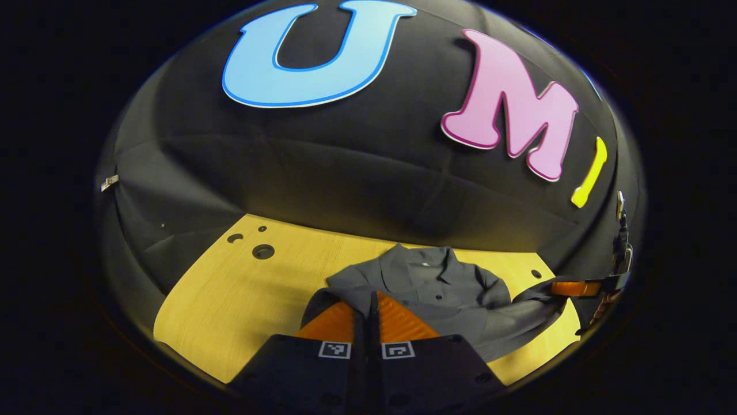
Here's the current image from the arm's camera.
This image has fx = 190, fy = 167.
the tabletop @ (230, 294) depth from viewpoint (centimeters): 24
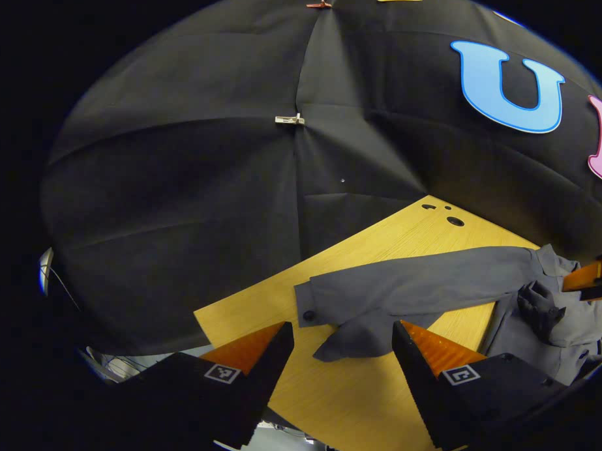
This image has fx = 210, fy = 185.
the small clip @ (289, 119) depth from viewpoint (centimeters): 56
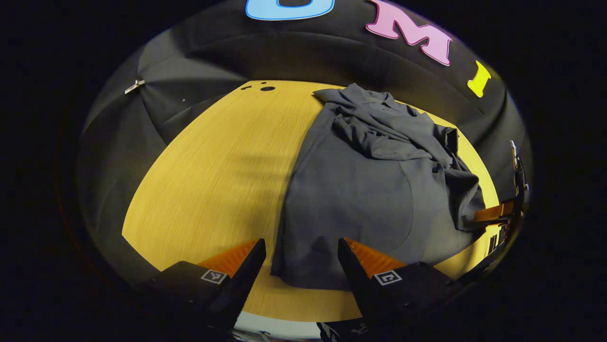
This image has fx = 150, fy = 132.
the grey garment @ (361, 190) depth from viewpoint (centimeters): 21
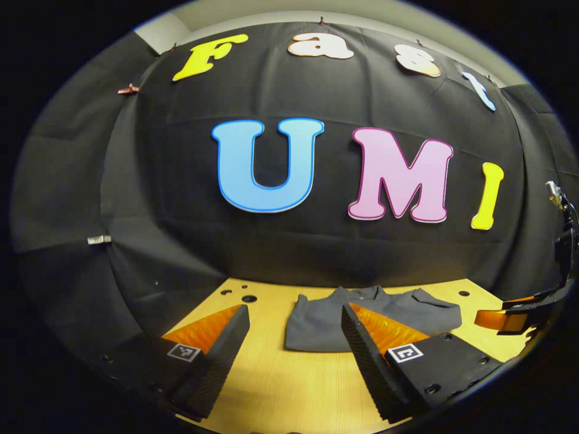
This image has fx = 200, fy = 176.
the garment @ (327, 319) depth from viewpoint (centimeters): 45
